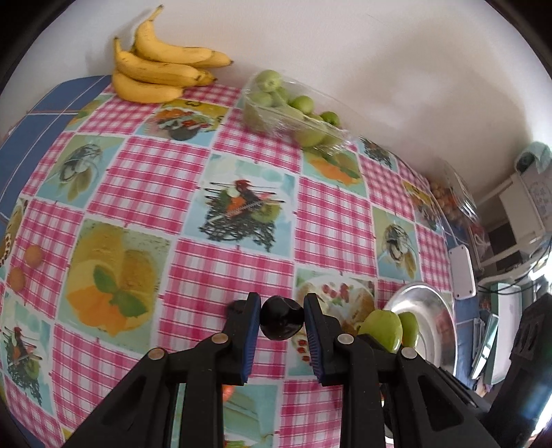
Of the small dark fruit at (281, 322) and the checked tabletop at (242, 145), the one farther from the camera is the checked tabletop.
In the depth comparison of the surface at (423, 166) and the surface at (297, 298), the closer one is the surface at (297, 298).
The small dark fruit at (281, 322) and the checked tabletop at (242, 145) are 24.2 cm apart.
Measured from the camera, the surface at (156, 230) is 19.0 cm away.
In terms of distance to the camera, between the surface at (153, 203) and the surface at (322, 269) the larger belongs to the surface at (322, 269).
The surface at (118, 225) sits 17.4 cm from the camera.
